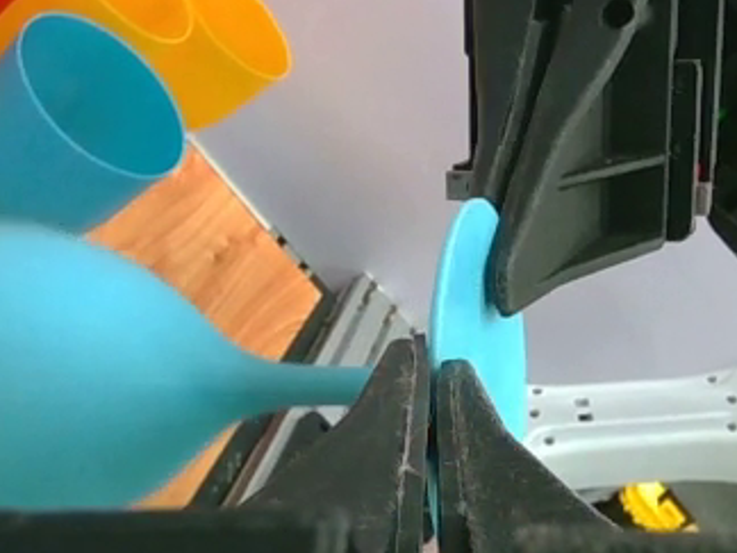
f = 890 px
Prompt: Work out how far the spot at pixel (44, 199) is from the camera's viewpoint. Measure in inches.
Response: Around 14.5 in

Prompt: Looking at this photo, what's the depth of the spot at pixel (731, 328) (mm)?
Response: Around 782 mm

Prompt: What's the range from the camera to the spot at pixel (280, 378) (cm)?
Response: Around 18.4 cm

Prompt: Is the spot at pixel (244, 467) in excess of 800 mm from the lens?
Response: No

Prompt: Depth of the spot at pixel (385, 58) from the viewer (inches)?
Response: Around 29.3 in

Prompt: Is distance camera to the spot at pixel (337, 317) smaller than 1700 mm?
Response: Yes

